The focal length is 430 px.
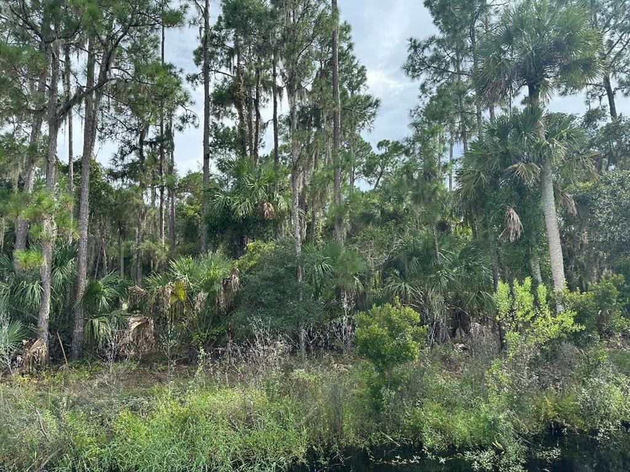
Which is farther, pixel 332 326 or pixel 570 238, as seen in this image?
pixel 570 238

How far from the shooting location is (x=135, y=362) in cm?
1209

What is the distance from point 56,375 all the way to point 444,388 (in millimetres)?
9133

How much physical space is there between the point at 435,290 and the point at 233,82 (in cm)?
1396

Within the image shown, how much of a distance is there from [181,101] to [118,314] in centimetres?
783

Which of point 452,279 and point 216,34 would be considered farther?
point 216,34

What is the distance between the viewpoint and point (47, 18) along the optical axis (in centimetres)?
1163

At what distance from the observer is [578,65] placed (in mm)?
13477

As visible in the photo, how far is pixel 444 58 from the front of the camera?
789 inches

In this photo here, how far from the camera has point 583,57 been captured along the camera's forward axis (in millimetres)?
13297

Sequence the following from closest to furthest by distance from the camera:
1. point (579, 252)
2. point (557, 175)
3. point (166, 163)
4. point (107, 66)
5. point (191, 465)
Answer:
point (191, 465) → point (107, 66) → point (557, 175) → point (579, 252) → point (166, 163)

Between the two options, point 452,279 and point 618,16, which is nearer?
point 452,279

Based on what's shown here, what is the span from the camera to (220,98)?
68.2 feet

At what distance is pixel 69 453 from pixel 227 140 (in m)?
17.9

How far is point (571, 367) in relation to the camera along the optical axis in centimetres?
900

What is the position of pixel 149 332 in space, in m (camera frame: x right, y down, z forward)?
(-4.31, 2.51, 11.23)

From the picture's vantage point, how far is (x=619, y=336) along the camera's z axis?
11.2 meters

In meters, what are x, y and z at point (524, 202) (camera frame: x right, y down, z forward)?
(6.81, -1.09, 13.99)

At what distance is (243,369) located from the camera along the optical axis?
957cm

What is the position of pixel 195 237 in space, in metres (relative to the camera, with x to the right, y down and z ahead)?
(-6.09, 0.08, 21.91)

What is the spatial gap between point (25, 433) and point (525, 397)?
884 cm

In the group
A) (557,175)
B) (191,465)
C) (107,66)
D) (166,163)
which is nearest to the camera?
(191,465)

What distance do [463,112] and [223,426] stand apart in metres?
15.9
